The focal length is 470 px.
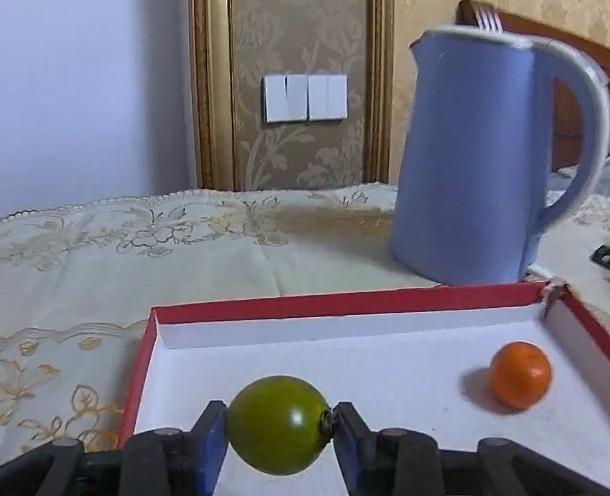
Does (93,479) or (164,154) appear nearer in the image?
(93,479)

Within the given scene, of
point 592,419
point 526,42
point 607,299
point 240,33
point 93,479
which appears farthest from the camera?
point 240,33

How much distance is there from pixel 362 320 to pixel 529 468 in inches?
9.81

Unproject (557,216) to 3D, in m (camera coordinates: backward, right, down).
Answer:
(-0.371, 0.225, -0.033)

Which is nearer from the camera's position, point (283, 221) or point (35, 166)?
point (283, 221)

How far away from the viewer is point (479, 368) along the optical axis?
29.9 cm

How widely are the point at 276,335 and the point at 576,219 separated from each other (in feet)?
1.690

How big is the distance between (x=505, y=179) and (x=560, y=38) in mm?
1054

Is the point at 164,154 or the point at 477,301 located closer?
the point at 477,301

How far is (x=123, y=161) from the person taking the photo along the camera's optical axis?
2.819ft

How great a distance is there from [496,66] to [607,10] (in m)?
1.412

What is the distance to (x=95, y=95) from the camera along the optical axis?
788 millimetres

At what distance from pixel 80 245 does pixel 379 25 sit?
716 mm

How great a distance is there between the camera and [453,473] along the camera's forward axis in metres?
0.091

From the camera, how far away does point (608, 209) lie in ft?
2.162

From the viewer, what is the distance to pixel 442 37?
362mm

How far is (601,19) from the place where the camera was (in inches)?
47.11

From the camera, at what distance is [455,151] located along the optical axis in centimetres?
37.6

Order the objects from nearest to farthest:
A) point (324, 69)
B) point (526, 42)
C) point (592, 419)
point (592, 419), point (526, 42), point (324, 69)

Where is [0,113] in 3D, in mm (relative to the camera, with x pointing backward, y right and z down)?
(-718, -568, -273)

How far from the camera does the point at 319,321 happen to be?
32.2 centimetres

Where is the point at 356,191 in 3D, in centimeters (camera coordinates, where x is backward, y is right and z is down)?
(-64.5, 7.2, -7.9)

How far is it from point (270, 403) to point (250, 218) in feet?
1.385
